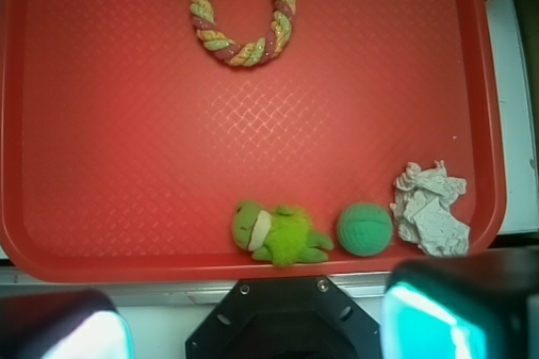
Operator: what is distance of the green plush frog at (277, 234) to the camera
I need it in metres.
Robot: roughly 0.251 metres
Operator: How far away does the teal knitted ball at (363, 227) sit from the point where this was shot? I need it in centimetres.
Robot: roughly 25.3 centimetres
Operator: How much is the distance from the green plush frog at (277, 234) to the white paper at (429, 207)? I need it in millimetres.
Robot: roughly 111 millimetres
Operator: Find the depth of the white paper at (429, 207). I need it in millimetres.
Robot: roughly 250 millimetres
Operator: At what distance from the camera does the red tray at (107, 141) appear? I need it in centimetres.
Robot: roughly 27.9 centimetres
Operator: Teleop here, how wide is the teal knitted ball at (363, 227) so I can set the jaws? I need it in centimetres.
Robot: roughly 4.1 centimetres
